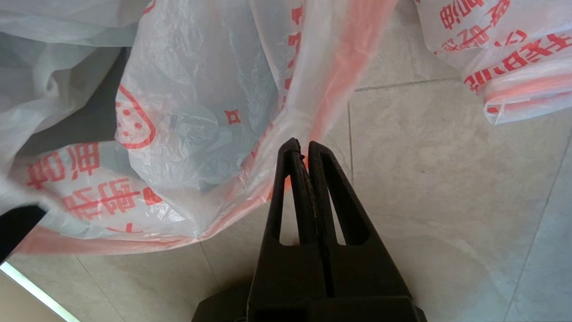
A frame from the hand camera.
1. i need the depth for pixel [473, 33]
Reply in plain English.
Roughly 251 mm from the viewpoint.
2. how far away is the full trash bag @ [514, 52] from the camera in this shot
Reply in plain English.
The camera is 246 mm from the full trash bag @ [514, 52].
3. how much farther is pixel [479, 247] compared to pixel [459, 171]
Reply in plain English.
By about 72 mm.
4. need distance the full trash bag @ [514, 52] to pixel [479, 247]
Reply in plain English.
About 413 mm.
